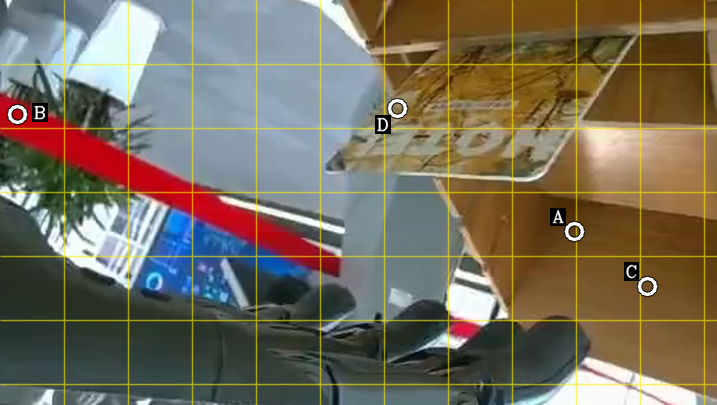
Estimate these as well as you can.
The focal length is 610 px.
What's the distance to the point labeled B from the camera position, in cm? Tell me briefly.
The camera is 85.8 cm from the point labeled B.
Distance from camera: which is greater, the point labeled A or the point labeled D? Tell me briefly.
The point labeled A is farther.
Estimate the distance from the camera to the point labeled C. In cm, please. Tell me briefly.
22.0 cm from the camera.
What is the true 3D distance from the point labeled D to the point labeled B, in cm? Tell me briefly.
I'd say 86.2 cm.
